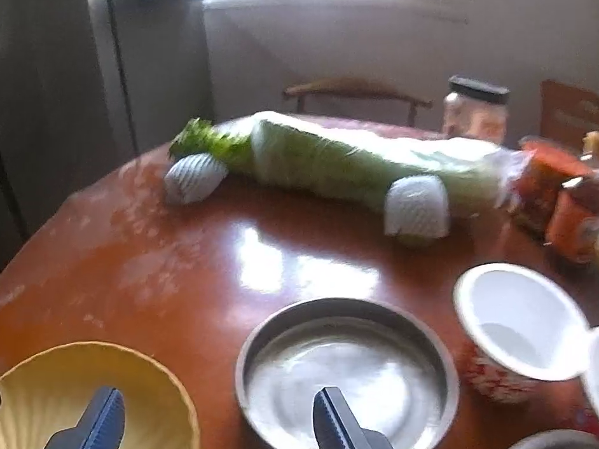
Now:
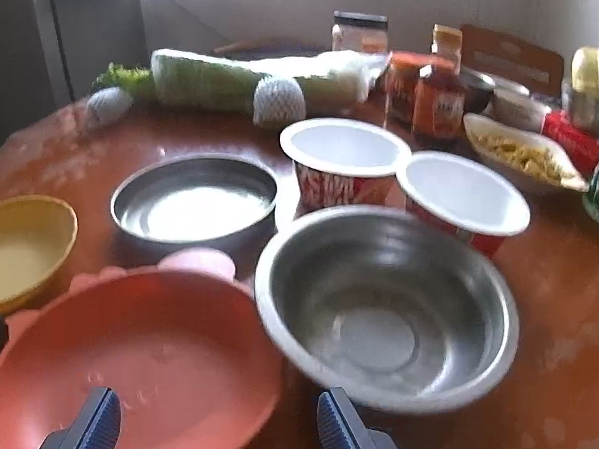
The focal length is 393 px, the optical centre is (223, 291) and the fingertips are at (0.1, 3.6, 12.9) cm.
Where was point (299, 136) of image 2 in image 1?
[474, 294]
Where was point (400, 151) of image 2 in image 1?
[571, 319]
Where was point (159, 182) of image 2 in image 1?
[287, 331]
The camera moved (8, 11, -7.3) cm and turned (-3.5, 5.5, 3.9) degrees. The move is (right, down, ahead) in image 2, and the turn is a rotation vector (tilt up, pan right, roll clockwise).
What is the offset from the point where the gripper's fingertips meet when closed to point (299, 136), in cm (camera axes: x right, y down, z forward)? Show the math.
Same point in image 1: (474, 294)
Lens distortion: too large to triangulate
Estimated depth ≈ 31.6 cm
Right of the camera ≈ 6.5 cm
Down from the camera ≈ -13.4 cm
Offset = (right, down, depth) − fingertips = (6.5, -13.4, 31.6) − (0.1, 3.6, 12.9) = (6.4, -17.0, 18.7) cm
Between the fingers? no
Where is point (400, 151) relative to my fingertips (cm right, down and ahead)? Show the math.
Same point in image 1: (571, 319)
Lens distortion: too large to triangulate
Estimated depth ≈ 28.8 cm
Right of the camera ≈ 14.7 cm
Down from the camera ≈ -11.6 cm
Offset = (right, down, depth) − fingertips = (14.7, -11.6, 28.8) − (0.1, 3.6, 12.9) = (14.6, -15.2, 15.9) cm
Between the fingers? no
